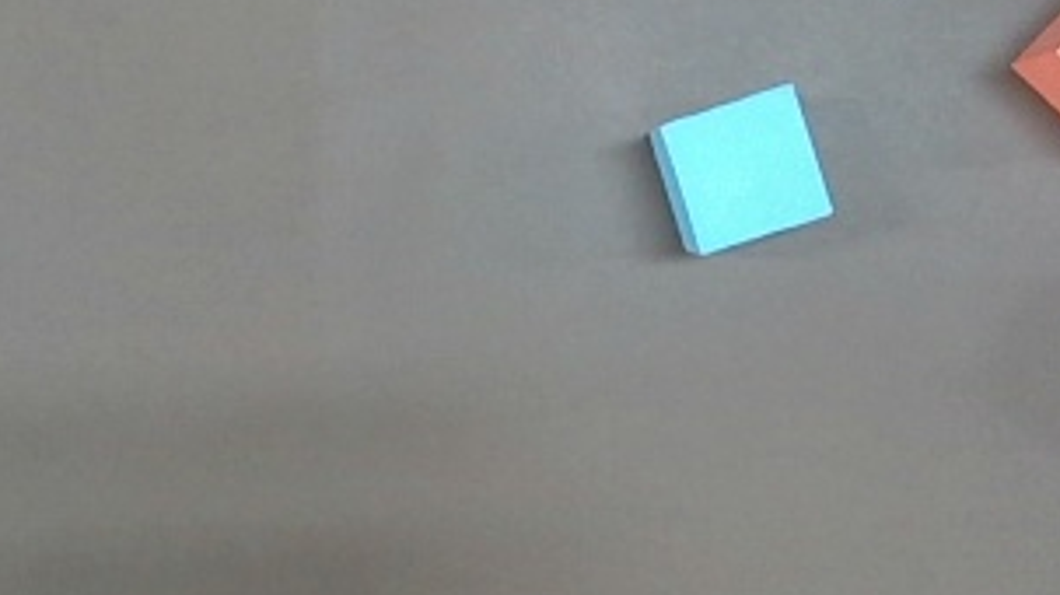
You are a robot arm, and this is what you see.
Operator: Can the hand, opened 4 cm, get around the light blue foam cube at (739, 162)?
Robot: no
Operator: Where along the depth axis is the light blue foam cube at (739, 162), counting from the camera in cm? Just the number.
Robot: 56.9
